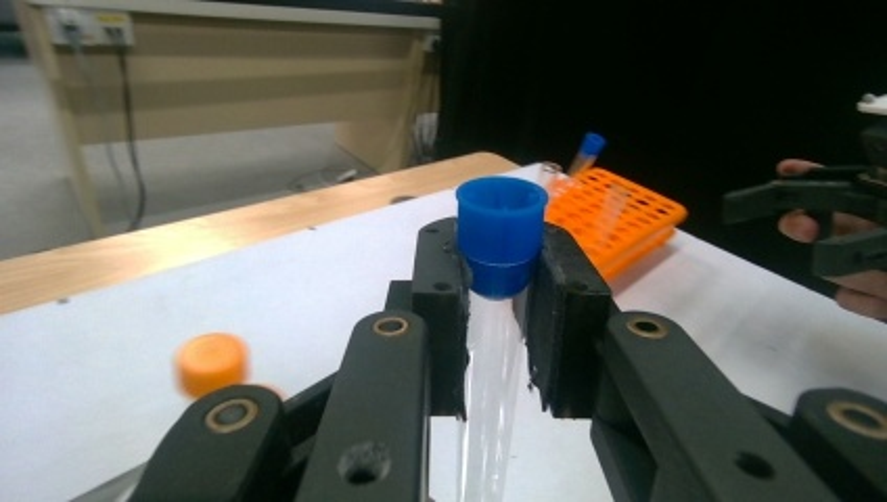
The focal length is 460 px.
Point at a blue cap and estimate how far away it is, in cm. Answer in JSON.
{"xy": [501, 220], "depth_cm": 8.8}
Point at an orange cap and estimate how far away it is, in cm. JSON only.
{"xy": [210, 358], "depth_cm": 14.3}
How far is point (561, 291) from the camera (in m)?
0.08
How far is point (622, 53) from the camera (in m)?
1.12
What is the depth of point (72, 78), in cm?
116.4
